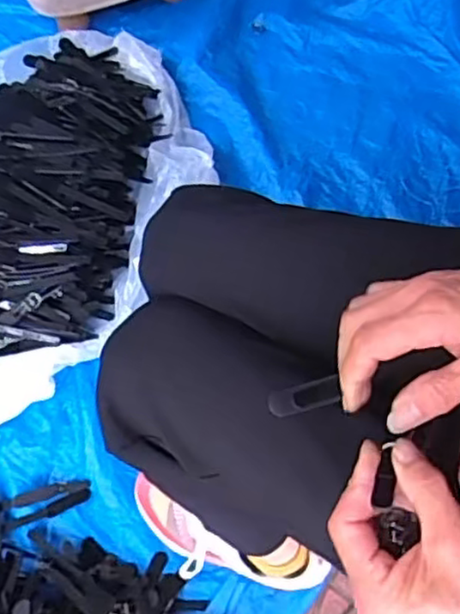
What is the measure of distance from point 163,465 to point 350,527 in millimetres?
200

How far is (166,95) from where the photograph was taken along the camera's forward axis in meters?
0.922

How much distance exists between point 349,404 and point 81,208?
0.576 metres

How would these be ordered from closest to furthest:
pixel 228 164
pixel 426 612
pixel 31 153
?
pixel 426 612
pixel 31 153
pixel 228 164

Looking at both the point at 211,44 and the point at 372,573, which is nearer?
the point at 372,573

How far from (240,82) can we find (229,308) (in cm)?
58.2

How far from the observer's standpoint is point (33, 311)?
84.7 centimetres

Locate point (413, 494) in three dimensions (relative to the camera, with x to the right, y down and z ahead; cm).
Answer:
(9.0, 9.1, 32.9)

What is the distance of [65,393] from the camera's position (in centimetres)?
88.0

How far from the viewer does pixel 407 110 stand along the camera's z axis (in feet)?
3.155

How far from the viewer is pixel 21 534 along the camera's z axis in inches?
33.43

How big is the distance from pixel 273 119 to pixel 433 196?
10.11 inches

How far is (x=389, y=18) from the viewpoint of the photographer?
1.002m

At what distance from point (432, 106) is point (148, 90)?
41.9 cm

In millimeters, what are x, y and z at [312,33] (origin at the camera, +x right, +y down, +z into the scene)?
(128, -427, 1002)

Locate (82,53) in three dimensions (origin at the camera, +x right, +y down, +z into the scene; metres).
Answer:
(-0.208, -0.360, 0.945)

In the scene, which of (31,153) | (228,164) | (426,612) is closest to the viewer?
(426,612)

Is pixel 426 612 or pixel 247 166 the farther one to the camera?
pixel 247 166

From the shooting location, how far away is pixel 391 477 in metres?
0.338

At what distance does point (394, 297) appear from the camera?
0.348 m

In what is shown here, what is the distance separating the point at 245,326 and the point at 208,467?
10.0 cm

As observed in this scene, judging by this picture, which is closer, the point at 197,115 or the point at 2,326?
the point at 2,326

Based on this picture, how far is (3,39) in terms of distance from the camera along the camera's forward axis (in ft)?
3.363
